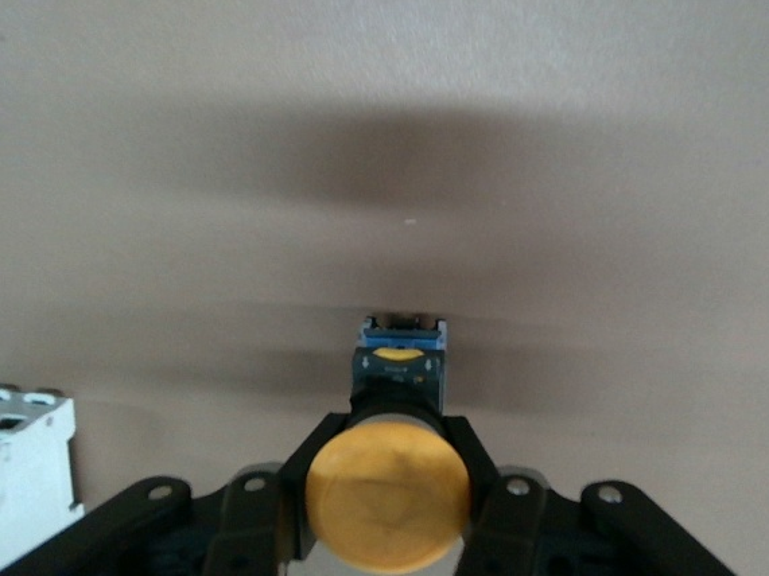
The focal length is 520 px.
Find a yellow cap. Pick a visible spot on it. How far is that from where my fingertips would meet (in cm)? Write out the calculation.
Where the fingertips would meet: at (400, 444), depth ≈ 16.4 cm
Yellow cap: at (387, 485), depth ≈ 12.1 cm
Forward = object depth - fingertip depth = 12.1 - 16.4 = -4.3 cm
Right of the fingertips ≈ 0.0 cm
Down from the fingertips ≈ -0.6 cm
Straight-line distance = √(forward² + right² + down²) = √((-4.3)² + 0.0² + (-0.6)²) = 4.3 cm
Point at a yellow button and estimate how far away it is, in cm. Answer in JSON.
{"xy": [387, 353], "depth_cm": 16.3}
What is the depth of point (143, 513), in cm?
10.1
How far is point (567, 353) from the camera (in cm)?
19.9
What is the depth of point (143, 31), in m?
0.17
